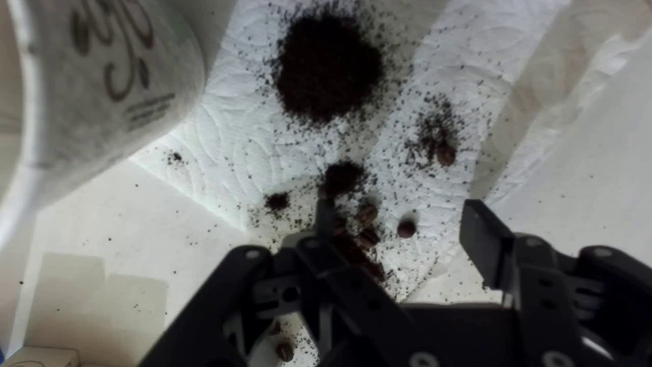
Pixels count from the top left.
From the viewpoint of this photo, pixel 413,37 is 15.5 centimeters away.
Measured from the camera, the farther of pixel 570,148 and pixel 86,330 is pixel 86,330.
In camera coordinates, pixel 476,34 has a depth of 15.5 centimeters.
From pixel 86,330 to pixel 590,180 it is 25.9 centimeters.
